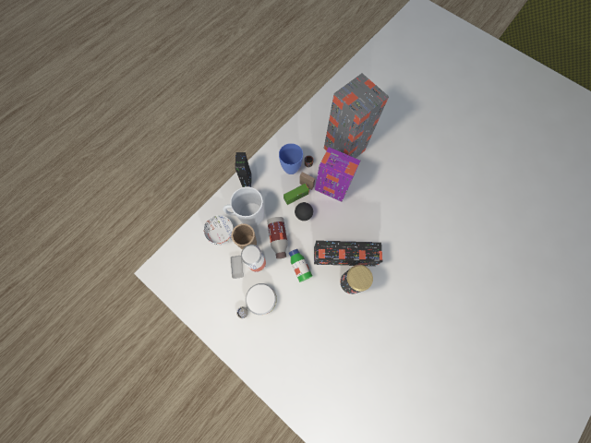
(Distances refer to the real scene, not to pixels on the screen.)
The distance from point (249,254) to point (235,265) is 14.6 cm.
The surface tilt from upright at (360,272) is 90 deg.
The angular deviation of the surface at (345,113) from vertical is 0 deg.
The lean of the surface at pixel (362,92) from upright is 90 deg.
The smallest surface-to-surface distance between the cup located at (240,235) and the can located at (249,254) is 1.0 cm.
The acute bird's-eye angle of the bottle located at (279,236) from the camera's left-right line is 80 deg.
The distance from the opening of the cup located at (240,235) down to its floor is 9.0 cm.
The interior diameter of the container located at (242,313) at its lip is 2.7 cm.
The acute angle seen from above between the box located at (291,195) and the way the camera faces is 59 deg.
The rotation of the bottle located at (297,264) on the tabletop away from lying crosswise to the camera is 66 deg.
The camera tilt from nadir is 17 deg.
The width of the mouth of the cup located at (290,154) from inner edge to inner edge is 7.0 cm.
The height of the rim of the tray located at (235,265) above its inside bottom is 0.8 cm.
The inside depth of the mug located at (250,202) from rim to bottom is 10.6 cm.
